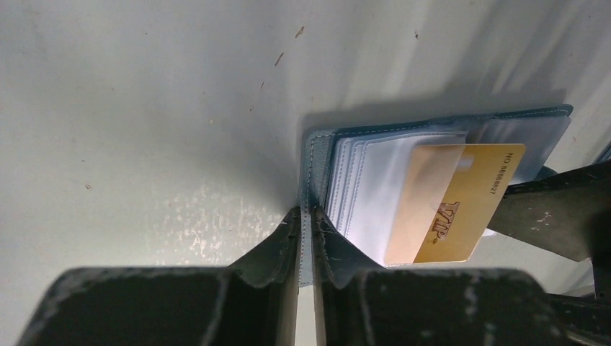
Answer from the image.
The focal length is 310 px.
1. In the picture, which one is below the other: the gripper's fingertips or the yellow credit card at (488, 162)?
The gripper's fingertips
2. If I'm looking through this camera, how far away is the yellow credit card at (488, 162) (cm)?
14.6 centimeters
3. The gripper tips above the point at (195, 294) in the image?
Yes
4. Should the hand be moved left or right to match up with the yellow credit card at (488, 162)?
Right
